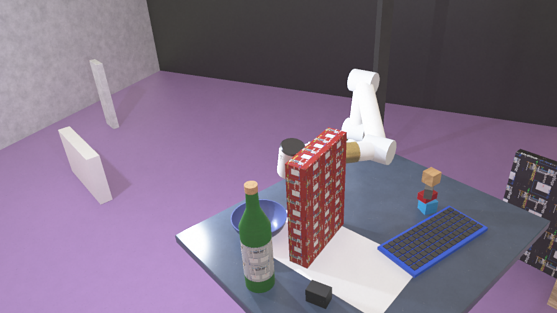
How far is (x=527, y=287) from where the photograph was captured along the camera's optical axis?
2.088 meters

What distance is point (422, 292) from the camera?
1050 millimetres

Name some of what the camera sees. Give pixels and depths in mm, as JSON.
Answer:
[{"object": "box", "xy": [316, 195], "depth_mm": 1061}, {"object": "keyboard", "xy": [431, 240], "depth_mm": 1180}, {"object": "block", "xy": [428, 207], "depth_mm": 1288}, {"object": "cube", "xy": [431, 176], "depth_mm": 1239}]

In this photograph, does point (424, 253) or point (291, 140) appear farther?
point (291, 140)

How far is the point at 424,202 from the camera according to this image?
128.0 cm

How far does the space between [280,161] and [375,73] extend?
49.8cm

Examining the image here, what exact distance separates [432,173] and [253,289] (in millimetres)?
604

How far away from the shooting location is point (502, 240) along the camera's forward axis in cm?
119.2

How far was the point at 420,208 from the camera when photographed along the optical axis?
1317 millimetres

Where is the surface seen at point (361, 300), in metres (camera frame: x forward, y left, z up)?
(1.038, -0.199, -0.346)

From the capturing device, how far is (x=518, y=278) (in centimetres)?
214.0

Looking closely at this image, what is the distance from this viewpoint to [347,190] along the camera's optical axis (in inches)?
56.27

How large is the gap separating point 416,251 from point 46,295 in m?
1.913

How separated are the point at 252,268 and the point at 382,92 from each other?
2060 mm

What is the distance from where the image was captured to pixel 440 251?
114.2cm

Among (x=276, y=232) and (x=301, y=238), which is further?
(x=276, y=232)

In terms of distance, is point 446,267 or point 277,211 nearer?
point 446,267

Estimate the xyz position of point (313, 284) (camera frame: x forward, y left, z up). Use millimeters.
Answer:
(1037, -84, -306)
